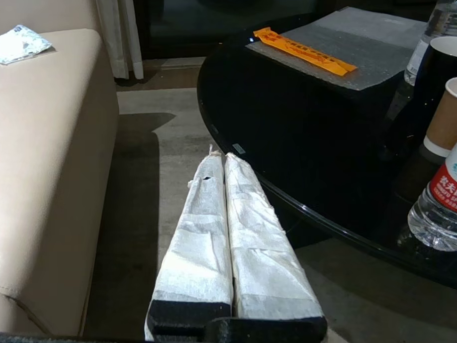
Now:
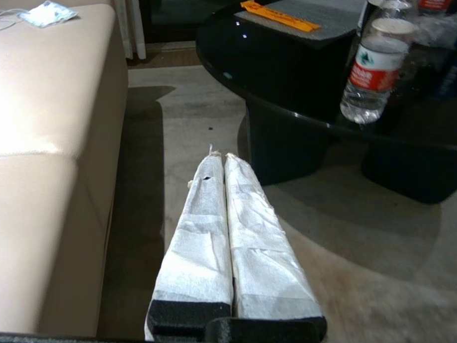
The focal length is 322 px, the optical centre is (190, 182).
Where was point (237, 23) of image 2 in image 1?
[249, 57]
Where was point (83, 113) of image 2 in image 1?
[36, 209]
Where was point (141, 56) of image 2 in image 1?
[138, 75]
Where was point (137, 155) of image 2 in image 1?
[128, 204]
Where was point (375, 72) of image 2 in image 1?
out of view
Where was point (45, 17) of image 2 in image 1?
[10, 50]
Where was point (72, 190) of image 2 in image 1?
out of view
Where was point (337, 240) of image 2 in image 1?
[372, 335]
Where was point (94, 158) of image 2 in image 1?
[52, 270]
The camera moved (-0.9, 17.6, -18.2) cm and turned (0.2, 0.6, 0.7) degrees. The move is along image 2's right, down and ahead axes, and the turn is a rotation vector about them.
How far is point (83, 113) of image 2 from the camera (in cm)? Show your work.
Same point in image 1: (36, 209)
Lens distortion: small
Without the rotation = (36, 209) rotated by (-0.2, -0.6, -0.7) degrees = (32, 212)
Shift in y = 212 − 113 = 99 px
Pixels from centre = 212 − 182 = 30 px
Depth = (focal length × move down − pixels from centre × move ahead) / shift = (322 × 17.6 − 30 × (-18.2)) / 99 = (5667.2 − (-546)) / 99 = 6213.2 / 99 = 62.8 cm
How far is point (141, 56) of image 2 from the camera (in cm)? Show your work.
Same point in image 1: (138, 75)
Lens distortion: small
Without the rotation = (138, 75) rotated by (-0.2, -0.6, -0.7) degrees = (133, 77)
Shift in y = 77 − 56 = 21 px
Pixels from centre = 77 − 182 = -105 px
Depth = (focal length × move down − pixels from centre × move ahead) / shift = (322 × 17.6 − (-105) × (-18.2)) / 21 = (5667.2 − 1911) / 21 = 3756.2 / 21 = 178.9 cm
